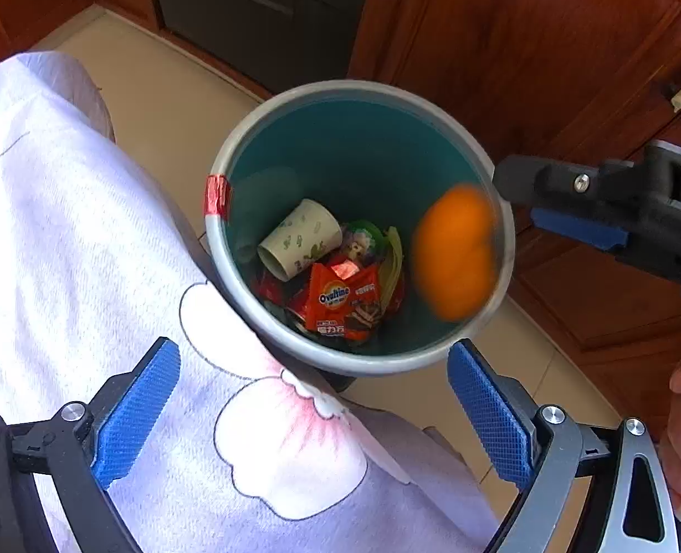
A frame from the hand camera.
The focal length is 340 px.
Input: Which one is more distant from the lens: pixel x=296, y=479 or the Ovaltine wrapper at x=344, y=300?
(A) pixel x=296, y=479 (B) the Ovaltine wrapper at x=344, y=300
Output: B
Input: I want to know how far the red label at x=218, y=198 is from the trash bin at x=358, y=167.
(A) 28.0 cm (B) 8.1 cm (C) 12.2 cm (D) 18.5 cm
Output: D
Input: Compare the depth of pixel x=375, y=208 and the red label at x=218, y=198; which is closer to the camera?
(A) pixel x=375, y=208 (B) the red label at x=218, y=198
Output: B
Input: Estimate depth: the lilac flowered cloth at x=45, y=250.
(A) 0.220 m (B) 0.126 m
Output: B
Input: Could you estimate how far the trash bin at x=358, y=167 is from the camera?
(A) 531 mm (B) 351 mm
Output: B
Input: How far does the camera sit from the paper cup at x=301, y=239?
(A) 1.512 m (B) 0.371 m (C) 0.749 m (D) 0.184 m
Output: B
